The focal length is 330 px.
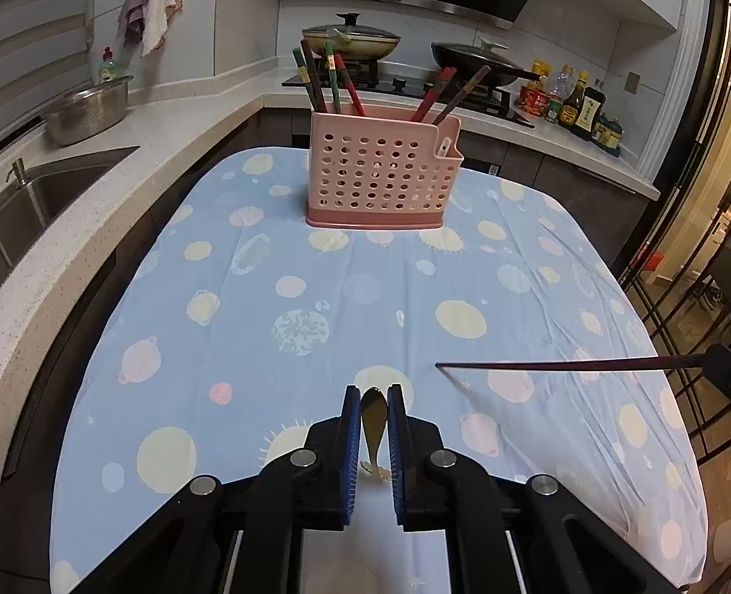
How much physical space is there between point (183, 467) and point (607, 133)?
1498 millimetres

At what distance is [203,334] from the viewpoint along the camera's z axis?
0.269m

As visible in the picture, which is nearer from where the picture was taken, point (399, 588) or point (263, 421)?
point (399, 588)

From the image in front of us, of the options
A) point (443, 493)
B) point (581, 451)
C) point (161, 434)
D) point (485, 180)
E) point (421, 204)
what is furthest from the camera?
point (485, 180)

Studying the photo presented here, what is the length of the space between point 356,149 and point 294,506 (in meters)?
0.340

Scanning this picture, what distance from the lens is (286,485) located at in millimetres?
68

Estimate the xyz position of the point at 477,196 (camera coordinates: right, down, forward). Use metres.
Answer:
(0.190, -0.172, 0.520)

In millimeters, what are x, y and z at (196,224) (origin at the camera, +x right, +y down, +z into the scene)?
(-216, -94, 377)

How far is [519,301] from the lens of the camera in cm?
35.4

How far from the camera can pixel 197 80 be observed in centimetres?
65.7

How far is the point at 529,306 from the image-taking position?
351mm

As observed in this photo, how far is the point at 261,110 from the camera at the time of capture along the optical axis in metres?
0.739

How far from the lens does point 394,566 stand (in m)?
0.163

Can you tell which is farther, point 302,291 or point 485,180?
point 485,180

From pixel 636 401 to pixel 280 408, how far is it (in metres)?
0.382

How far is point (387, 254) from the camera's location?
378 millimetres

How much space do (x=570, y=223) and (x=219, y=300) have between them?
1.967ft

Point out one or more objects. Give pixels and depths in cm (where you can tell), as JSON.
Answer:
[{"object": "dark red chopstick", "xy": [565, 366]}, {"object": "pink utensil basket", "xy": [381, 173], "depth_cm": 35.8}, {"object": "gold spoon", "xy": [374, 427]}]
